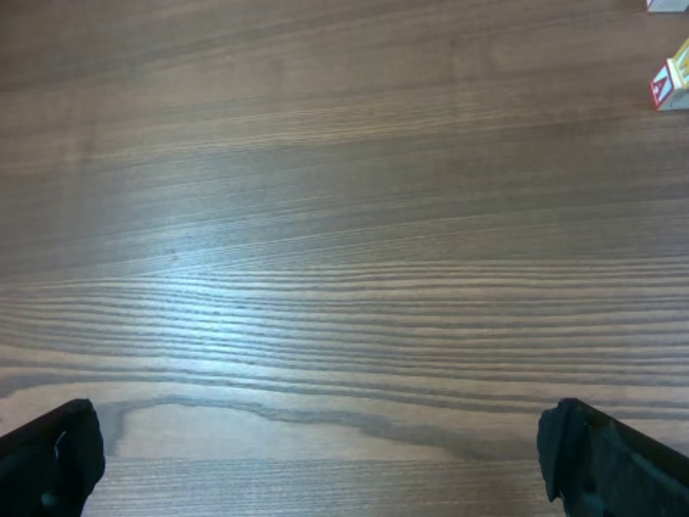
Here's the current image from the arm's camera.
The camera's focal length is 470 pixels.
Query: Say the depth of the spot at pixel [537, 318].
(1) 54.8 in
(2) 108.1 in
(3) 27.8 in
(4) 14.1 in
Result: 4
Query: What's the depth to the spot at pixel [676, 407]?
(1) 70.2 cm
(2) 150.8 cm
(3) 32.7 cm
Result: 3
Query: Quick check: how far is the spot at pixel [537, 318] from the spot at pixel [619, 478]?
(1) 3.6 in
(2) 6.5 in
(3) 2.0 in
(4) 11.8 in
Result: 4
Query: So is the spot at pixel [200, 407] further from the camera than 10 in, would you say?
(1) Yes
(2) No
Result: 1
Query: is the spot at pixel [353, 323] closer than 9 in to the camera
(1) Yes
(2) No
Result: 2
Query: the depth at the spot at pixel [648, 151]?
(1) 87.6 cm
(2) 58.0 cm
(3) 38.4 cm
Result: 3
